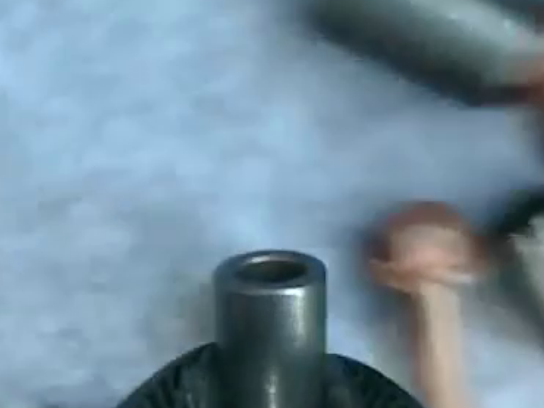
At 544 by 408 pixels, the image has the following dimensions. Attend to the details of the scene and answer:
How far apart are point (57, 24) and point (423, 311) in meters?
0.087

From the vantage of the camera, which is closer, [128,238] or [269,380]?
[269,380]

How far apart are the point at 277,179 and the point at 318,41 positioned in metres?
0.027

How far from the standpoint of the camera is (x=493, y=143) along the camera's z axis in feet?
0.399

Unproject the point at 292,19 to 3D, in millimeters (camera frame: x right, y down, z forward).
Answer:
(4, -32, 120)

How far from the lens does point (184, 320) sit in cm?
13.8

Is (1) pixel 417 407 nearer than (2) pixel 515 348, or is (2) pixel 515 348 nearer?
(1) pixel 417 407

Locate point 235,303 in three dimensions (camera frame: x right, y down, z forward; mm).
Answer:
(-6, 16, 108)

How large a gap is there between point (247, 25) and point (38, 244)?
0.059 m

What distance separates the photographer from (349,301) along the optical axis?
13.3cm

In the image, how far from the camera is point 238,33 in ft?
0.399

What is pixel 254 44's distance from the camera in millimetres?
122

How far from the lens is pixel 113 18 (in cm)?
12.3

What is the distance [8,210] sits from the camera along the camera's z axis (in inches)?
5.34

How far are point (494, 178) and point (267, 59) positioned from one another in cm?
4.8

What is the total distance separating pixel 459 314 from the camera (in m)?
0.131
